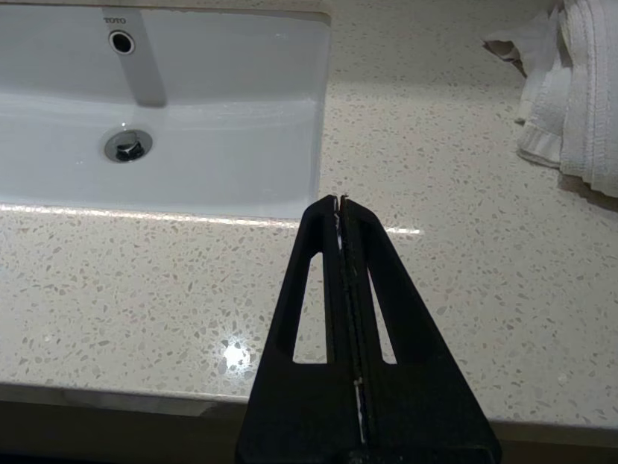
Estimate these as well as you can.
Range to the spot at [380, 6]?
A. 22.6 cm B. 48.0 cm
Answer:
B.
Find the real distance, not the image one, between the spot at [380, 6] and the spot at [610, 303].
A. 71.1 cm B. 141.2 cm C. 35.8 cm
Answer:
C.
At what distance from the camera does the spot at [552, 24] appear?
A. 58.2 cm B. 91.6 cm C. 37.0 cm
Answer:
C.
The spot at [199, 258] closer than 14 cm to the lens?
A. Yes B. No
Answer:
B.
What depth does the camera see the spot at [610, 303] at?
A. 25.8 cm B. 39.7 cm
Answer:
A.
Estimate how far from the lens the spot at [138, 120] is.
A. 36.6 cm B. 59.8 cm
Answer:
B.
